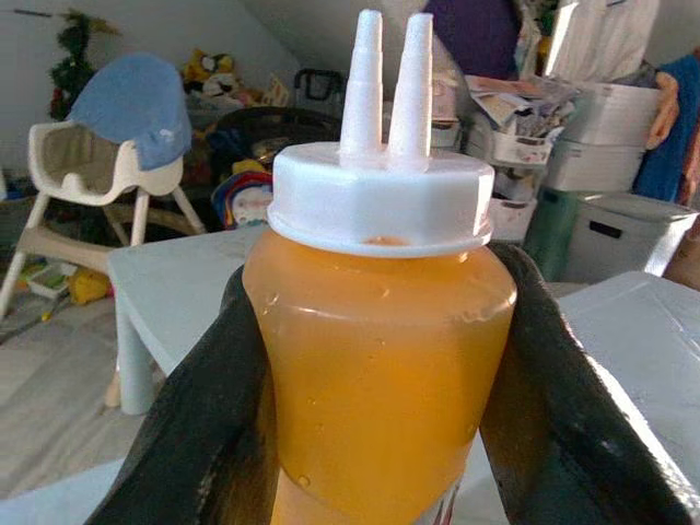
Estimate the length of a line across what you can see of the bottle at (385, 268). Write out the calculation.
True size ~ 4.0 cm
Opposite edges: (244, 285), (494, 256)
Size in the image = sqrt((494 - 244)**2 + (285 - 256)**2) = 252 px
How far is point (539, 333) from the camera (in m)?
0.066
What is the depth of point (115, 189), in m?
1.150
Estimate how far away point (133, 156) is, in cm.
115.0
